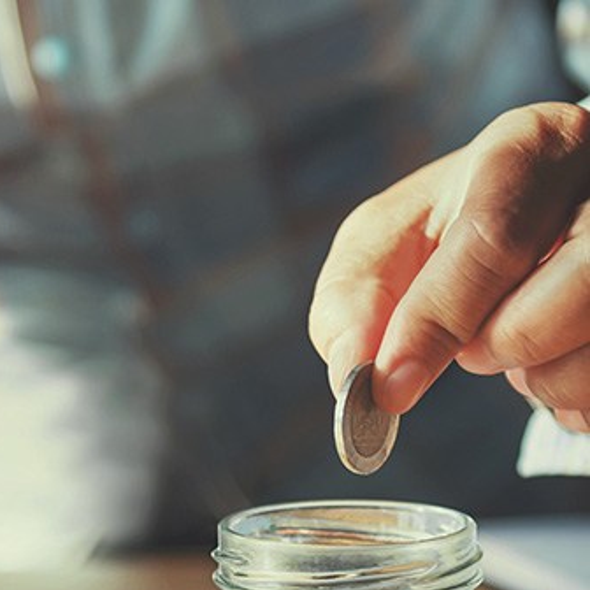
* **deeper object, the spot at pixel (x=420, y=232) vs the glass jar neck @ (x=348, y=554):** the spot at pixel (x=420, y=232)
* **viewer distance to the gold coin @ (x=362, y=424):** 66.4cm
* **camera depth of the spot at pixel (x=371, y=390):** 66.7cm
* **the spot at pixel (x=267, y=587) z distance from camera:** 62.2cm
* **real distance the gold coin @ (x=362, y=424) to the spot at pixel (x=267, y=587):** 6.2cm
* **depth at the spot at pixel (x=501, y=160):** 68.8cm
